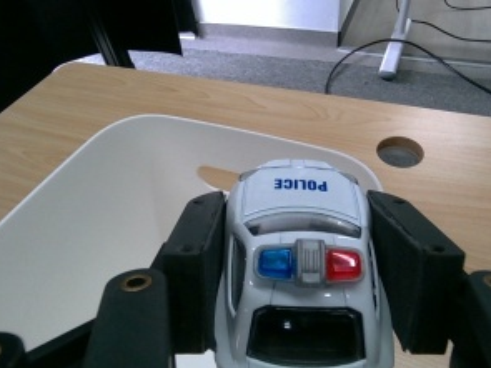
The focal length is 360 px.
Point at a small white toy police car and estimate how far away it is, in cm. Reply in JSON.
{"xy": [305, 325], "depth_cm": 7.6}
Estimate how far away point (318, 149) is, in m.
0.200
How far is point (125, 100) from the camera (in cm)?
51.1
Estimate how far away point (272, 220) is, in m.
0.086
